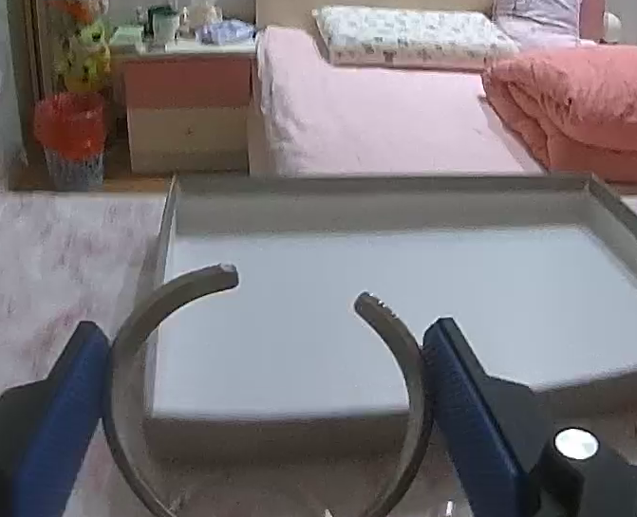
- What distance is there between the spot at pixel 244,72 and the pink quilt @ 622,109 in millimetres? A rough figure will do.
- 1194 millimeters
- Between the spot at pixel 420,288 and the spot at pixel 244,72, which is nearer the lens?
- The spot at pixel 420,288
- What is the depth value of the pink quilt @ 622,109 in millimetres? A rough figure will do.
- 1104 millimeters
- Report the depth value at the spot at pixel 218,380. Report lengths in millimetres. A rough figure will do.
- 276 millimeters
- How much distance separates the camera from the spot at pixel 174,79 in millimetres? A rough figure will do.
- 1814 millimeters
